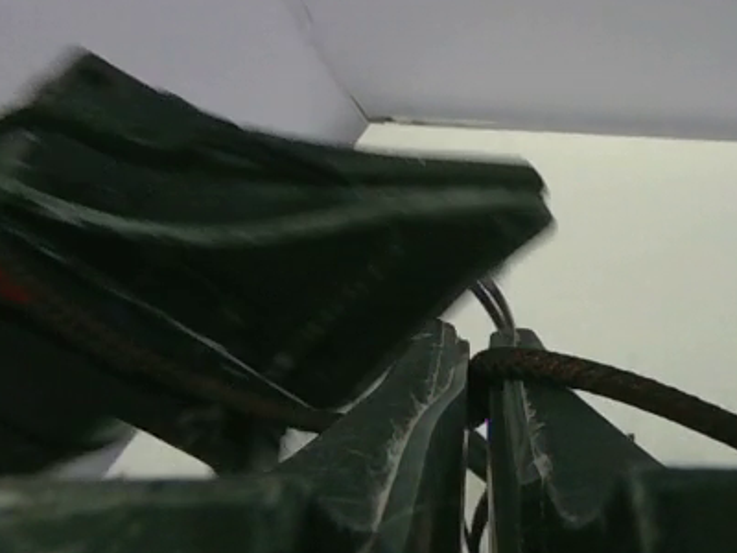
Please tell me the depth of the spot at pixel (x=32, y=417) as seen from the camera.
approximately 8.5 inches

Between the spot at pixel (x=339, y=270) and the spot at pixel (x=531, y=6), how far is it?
approximately 23.2 inches

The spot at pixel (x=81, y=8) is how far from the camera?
approximately 31.7 inches

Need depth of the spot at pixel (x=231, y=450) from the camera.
approximately 8.1 inches

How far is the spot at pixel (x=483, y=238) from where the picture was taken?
approximately 7.5 inches

